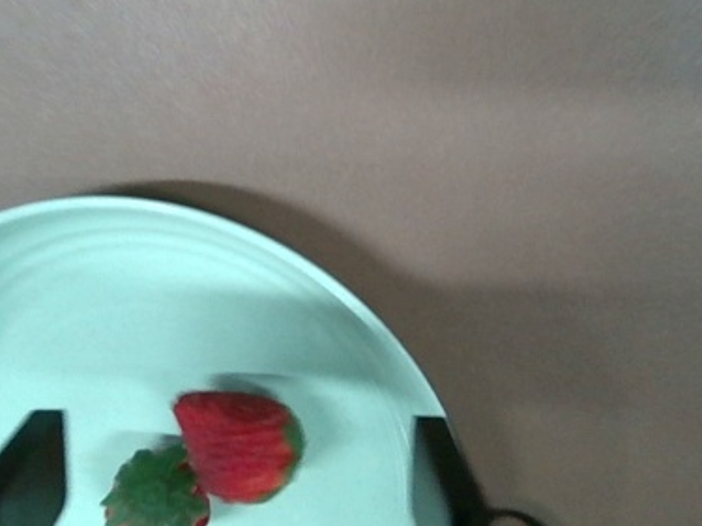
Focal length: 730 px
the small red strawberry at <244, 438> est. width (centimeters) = 3.3
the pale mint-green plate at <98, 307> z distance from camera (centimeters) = 22.5
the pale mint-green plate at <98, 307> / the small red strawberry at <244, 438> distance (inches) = 2.4
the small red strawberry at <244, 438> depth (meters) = 0.204
